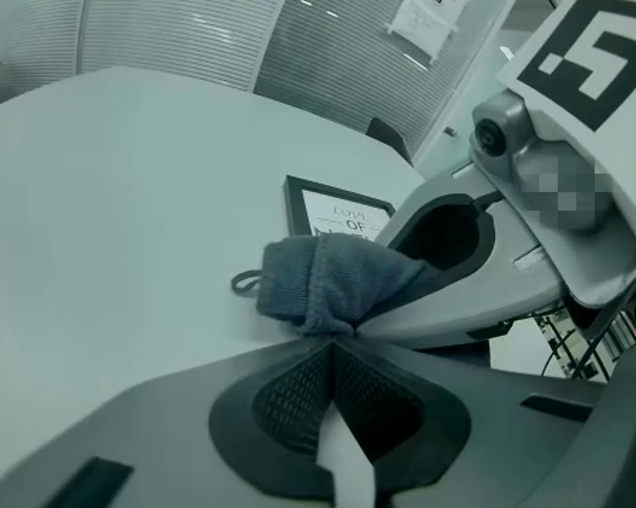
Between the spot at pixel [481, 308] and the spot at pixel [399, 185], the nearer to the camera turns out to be the spot at pixel [481, 308].
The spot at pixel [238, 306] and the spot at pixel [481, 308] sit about 4.7 inches from each other.
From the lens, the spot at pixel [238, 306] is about 4.7 inches away.
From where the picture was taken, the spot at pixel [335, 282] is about 3.7 inches away.
